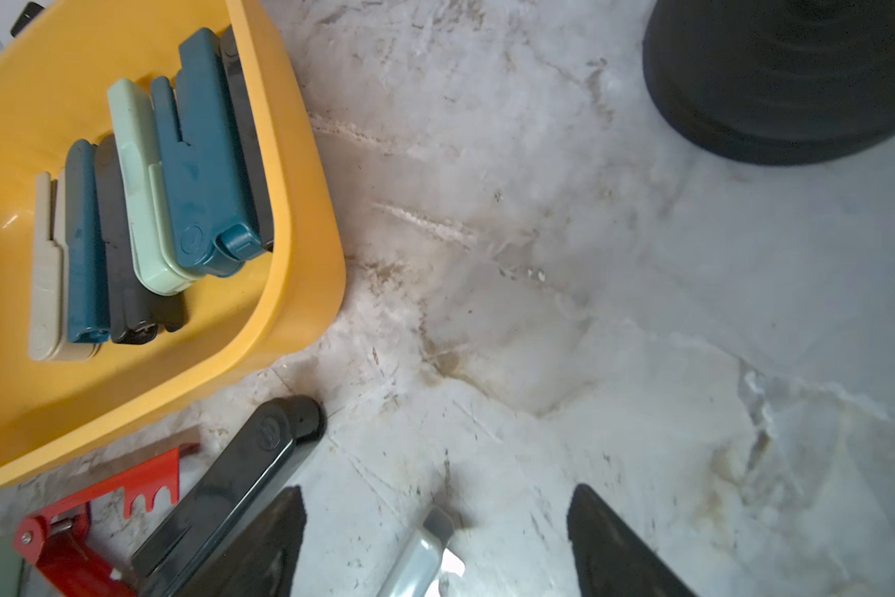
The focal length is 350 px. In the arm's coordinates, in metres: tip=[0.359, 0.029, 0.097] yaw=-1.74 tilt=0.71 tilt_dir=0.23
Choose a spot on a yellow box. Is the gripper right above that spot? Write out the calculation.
Yellow box: pixel (33, 414)
Going straight down, the gripper lands at: (492, 448)
Error right in the picture ≈ -0.366 m
Error up in the picture ≈ 0.002 m
Picture right, in the arm's axes = (cos(yaw), sin(yaw)) = (cos(-1.74), sin(-1.74)) = (-0.168, -0.986)
Picture up, in the arm's axes = (-sin(yaw), cos(yaw)) = (0.986, -0.168)
Move = error right * picture right + error up * picture up = -0.366 * (-0.168, -0.986) + 0.002 * (0.986, -0.168) = (0.063, 0.361) m
Target = tip + move = (0.359, 0.029) + (0.063, 0.361) = (0.422, 0.390) m
Distance to move = sqrt(0.063^2 + 0.361^2) = 0.366 m
Lined up (within 0.02 m)? 0.366 >= 0.02, so no
